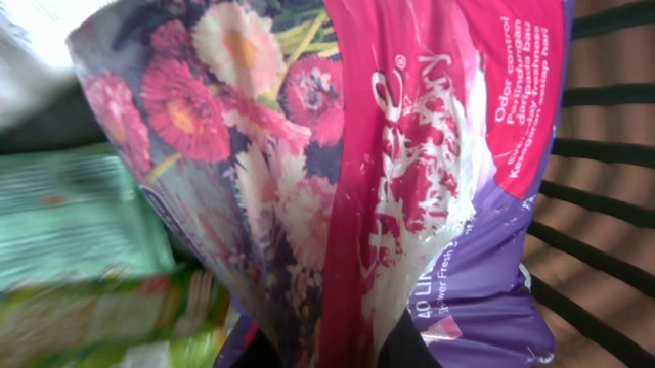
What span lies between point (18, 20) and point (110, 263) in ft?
0.361

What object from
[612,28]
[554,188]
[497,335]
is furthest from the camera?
[554,188]

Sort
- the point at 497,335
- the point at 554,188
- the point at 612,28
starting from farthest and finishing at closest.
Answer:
1. the point at 554,188
2. the point at 612,28
3. the point at 497,335

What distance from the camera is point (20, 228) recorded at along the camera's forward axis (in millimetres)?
146

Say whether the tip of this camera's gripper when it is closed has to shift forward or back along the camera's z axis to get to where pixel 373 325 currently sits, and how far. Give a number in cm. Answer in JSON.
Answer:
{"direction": "back", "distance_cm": 3.1}

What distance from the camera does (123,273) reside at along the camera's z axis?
6.59 inches

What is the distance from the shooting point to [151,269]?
172mm

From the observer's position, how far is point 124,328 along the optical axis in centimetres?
15.8

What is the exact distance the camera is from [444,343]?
0.424 feet

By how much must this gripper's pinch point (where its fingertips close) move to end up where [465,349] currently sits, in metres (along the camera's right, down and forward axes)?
(0.055, 0.031, 0.035)

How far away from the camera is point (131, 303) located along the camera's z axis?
0.558ft

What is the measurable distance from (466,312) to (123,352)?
0.152 meters

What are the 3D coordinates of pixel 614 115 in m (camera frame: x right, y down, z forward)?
(0.143, -0.035, 0.165)

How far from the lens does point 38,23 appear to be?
13.3 cm

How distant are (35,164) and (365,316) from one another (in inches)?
6.43

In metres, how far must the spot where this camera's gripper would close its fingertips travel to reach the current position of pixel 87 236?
0.128

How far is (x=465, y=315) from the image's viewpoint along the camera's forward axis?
0.439ft

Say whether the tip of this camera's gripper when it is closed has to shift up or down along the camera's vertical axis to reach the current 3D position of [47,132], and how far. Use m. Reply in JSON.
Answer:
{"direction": "up", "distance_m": 0.060}

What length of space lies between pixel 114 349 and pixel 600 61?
27.1 centimetres

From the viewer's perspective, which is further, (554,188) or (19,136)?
(554,188)

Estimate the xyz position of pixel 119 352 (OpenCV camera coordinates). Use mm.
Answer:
(-95, 76, 149)

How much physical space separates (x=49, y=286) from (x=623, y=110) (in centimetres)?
29.3

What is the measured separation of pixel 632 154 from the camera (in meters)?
0.158

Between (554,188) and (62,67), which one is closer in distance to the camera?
(62,67)

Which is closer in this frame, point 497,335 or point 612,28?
point 497,335

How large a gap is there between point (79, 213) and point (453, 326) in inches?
6.77

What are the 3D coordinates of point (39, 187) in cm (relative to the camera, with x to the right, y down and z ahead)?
(-12.8, 0.1, 14.6)
